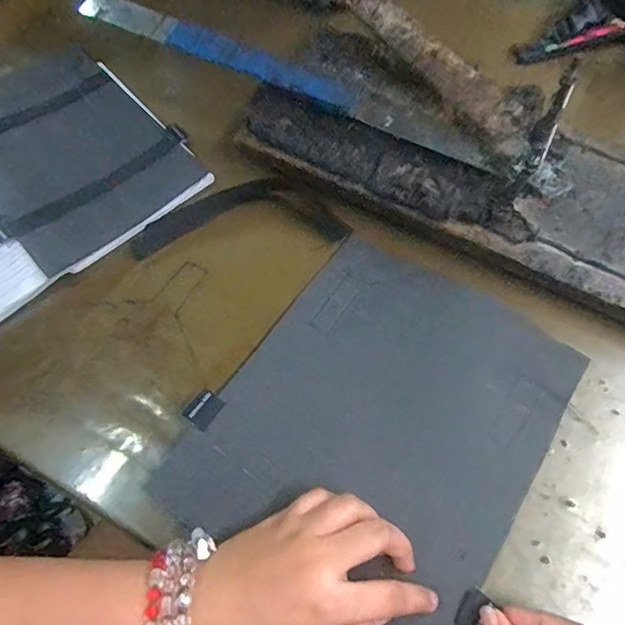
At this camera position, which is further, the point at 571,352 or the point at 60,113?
the point at 60,113

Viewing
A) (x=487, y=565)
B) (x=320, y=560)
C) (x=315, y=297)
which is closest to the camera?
(x=320, y=560)

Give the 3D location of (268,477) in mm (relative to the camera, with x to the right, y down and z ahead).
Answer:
(-31, 116, 350)

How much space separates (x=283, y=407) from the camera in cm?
36.8

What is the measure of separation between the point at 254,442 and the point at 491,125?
290mm

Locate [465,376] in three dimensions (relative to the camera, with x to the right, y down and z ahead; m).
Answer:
(0.113, 0.047, 0.370)

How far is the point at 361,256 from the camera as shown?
0.41 m

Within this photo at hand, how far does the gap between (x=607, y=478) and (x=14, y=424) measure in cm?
42.4

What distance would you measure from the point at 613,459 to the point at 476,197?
0.21 m

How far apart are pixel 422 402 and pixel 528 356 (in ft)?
0.27

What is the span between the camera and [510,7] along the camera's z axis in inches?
21.70

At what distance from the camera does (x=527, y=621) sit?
282mm

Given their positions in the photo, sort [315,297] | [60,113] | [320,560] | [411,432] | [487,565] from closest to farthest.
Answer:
[320,560] → [487,565] → [411,432] → [315,297] → [60,113]

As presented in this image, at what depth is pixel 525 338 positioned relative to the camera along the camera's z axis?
36.7 centimetres

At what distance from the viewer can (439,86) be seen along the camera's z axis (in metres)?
0.39

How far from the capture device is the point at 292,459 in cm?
35.5

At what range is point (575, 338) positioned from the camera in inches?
14.48

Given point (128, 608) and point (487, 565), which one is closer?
point (128, 608)

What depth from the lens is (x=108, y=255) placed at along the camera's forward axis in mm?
431

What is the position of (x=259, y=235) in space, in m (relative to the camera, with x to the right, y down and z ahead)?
(-0.046, -0.068, 0.436)

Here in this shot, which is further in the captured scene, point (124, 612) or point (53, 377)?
point (53, 377)

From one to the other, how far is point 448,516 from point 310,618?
0.384ft

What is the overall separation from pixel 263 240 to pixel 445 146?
0.550 ft
